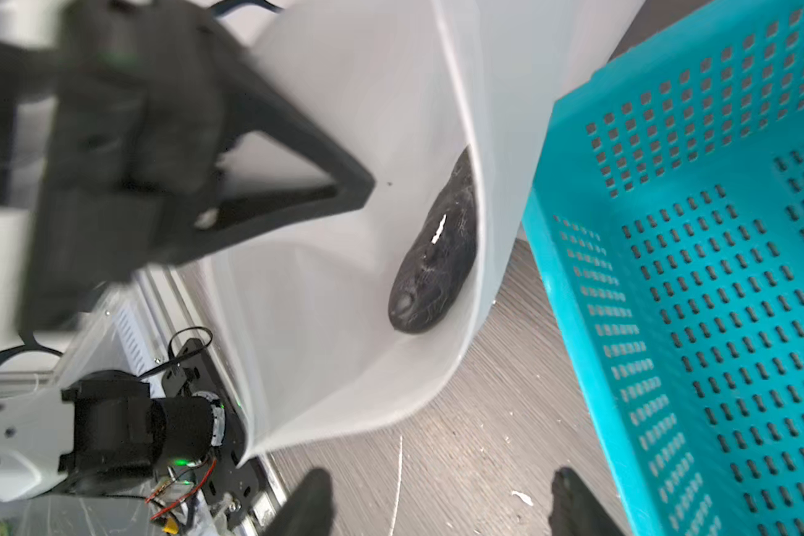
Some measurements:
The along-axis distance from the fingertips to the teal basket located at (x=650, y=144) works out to 0.199 m.
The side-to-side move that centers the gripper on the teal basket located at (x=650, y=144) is 0.123 m right.
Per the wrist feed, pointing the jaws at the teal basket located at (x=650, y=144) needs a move up.
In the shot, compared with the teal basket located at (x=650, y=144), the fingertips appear lower.
